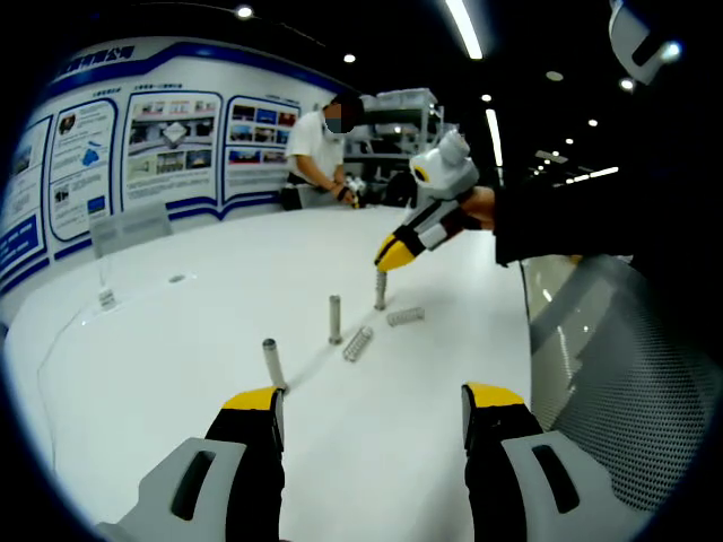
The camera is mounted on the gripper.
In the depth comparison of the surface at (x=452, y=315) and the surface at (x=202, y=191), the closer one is the surface at (x=452, y=315).
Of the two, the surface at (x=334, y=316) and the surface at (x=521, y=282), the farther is the surface at (x=521, y=282).
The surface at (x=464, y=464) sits 129 millimeters from the camera.
